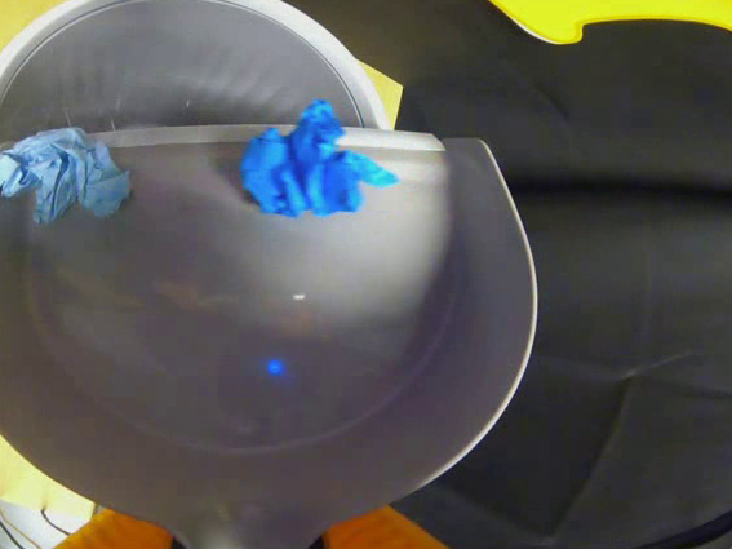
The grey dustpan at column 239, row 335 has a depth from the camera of 15.2cm.
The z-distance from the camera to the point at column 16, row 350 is 10.4cm.
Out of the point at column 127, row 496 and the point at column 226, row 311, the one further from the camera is the point at column 226, row 311.
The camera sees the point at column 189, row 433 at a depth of 12.9cm.
